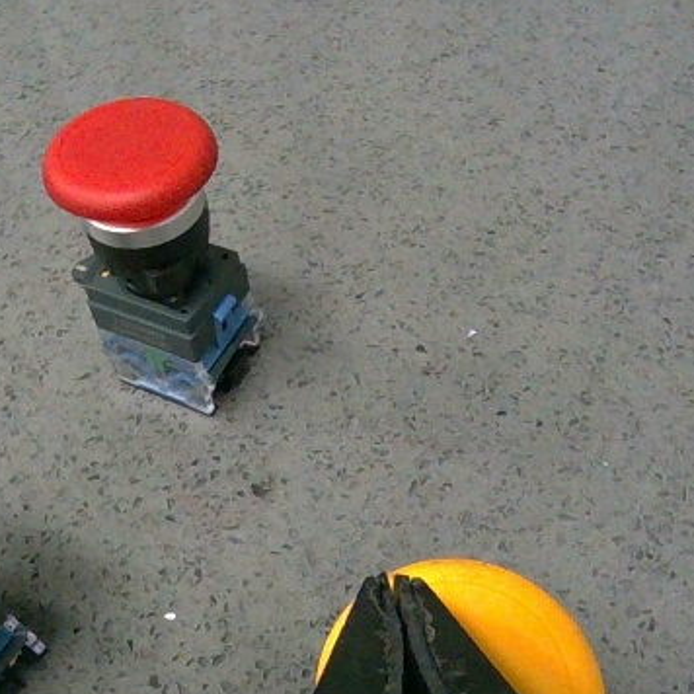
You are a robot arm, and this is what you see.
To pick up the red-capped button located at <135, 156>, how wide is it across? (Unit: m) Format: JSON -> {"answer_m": 0.038}
